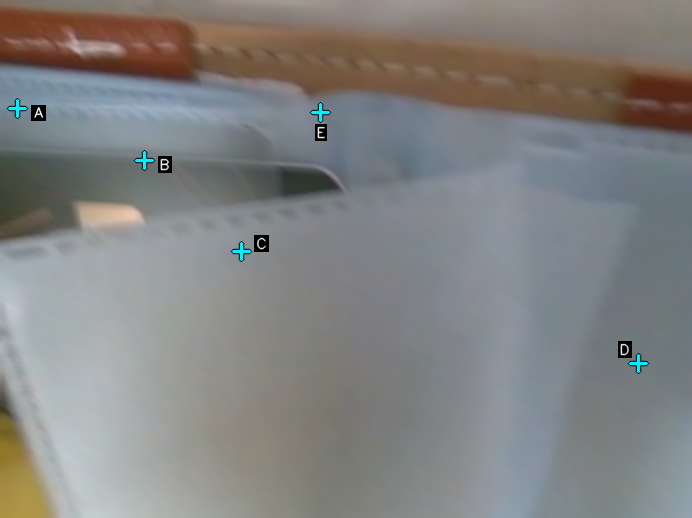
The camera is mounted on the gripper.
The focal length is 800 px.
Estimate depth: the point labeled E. Its depth is about 8.5 centimetres.
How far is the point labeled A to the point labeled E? Looks like 3.6 centimetres.
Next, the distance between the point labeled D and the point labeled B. They're about 5.9 centimetres apart.
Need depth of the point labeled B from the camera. The depth is 8.9 centimetres.
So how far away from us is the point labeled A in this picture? Close to 9.3 centimetres.
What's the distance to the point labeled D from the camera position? The depth is 8.7 centimetres.
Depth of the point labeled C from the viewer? It's roughly 8.3 centimetres from the lens.
